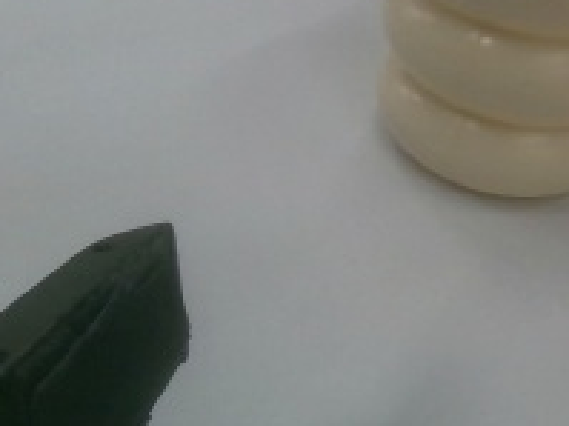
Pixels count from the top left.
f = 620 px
Question: Is the distance from the camera to the spot at pixel (210, 112) greater than the distance to the spot at pixel (527, 101)? Return JSON.
Answer: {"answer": true}

Question: Find the distance between the spot at pixel (281, 213) and the camera. Use inches. Return JSON.
Answer: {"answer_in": 8.7}

Question: Taking 6 inches as the threshold, is the spot at pixel (90, 161) beyond it from the camera? Return JSON.
Answer: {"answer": true}

Question: Camera distance of the spot at pixel (453, 378)? Use inches. Return JSON.
Answer: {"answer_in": 6.7}

Question: distance camera the spot at pixel (230, 375)
Use inches. Return JSON.
Answer: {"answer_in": 7.0}

